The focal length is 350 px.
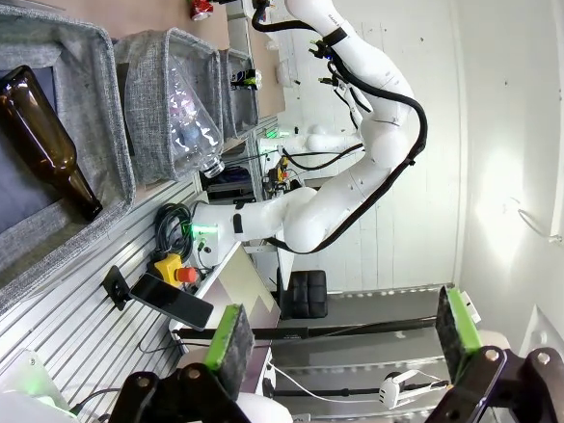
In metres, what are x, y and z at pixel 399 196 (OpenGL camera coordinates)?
(1.293, 0.170, -3.694)

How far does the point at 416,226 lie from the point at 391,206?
387 mm

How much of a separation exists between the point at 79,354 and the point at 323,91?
329.7 centimetres

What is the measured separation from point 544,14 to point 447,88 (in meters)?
1.69

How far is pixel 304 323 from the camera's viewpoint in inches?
130.66

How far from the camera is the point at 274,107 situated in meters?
2.34

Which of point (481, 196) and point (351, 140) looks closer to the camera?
point (351, 140)

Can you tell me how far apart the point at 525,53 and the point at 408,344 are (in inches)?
119.82

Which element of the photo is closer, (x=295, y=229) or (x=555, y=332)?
(x=295, y=229)

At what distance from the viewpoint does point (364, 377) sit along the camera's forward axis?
10.355 feet

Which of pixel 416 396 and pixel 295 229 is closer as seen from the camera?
pixel 295 229

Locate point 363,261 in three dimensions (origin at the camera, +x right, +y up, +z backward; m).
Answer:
(0.980, -0.598, -4.070)

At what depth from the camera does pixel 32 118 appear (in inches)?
10.02

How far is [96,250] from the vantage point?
602mm

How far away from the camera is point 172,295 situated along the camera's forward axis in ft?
2.12

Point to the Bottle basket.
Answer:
(28, 255)

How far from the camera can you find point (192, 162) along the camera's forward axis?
0.60 m

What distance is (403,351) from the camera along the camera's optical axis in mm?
3383
